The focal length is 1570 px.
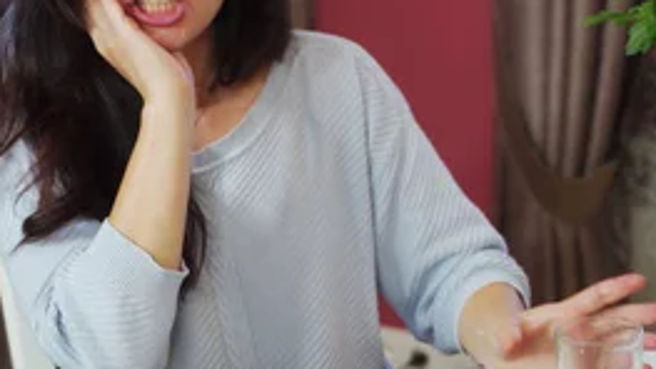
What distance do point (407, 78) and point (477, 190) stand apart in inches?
10.2

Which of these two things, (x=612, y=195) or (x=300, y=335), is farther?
(x=612, y=195)

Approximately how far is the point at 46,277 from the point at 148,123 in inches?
7.5

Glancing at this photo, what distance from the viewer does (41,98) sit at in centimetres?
179

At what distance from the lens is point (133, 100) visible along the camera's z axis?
184 centimetres

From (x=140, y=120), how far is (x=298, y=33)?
29cm

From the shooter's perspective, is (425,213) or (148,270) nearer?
(148,270)

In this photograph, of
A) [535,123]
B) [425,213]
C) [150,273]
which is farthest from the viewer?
[535,123]

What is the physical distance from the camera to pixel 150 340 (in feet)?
5.20

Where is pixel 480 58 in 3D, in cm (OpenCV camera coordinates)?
(29, -24, 293)

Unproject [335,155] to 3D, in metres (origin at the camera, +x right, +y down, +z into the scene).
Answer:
(0.01, -0.03, 1.87)

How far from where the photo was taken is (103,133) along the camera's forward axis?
180 centimetres

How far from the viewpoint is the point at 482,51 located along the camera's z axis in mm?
2928

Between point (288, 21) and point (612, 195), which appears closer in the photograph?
point (288, 21)

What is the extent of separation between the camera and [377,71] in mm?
1925

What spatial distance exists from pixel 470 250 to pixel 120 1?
1.61 feet

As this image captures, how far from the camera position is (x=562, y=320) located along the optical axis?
1514 mm

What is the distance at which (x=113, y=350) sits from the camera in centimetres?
158

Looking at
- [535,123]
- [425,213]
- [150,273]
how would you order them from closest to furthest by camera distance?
1. [150,273]
2. [425,213]
3. [535,123]

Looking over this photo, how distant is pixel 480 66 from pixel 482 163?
0.61 feet

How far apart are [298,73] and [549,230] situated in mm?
1009

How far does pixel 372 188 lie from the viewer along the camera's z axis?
6.23ft

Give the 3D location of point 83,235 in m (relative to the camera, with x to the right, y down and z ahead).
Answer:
(-0.26, 0.05, 1.71)
